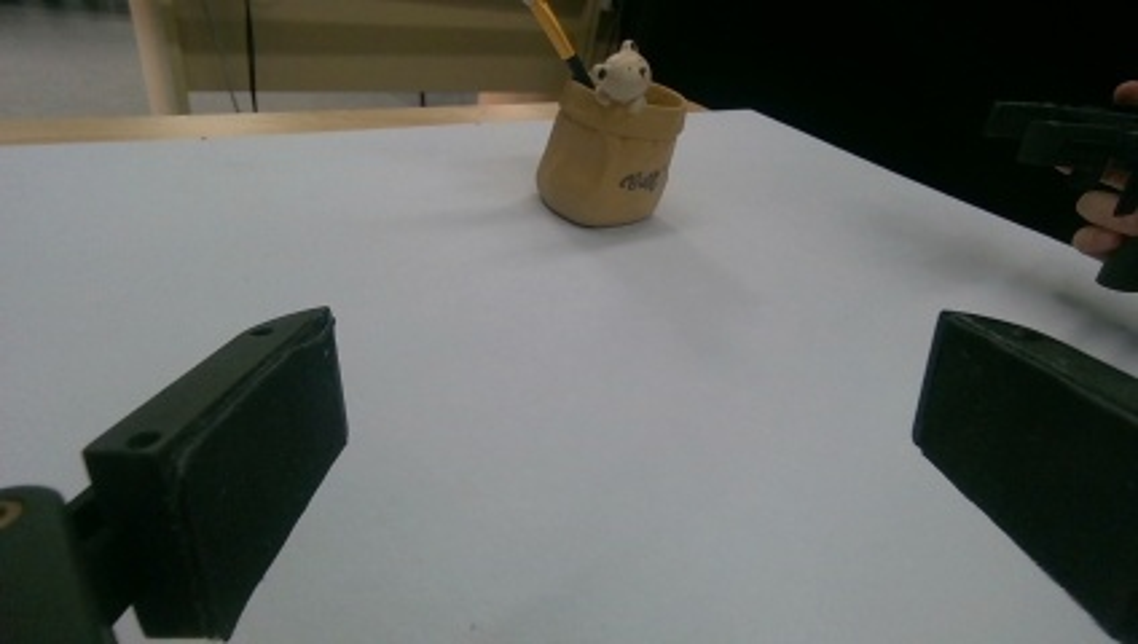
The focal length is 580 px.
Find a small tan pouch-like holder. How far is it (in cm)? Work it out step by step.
Location: (605, 159)
Endpoints: (588, 224), (622, 105)
Apparent size = sqrt((622 - 588)**2 + (224 - 105)**2) = 124 px
Real size ~ 7.1 cm
Depth = focal length * real size / apparent size = 580 * 7.1 / 124 = 33.2 cm
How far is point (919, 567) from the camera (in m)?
0.20
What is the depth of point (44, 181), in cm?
28.5
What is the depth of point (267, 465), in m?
0.07
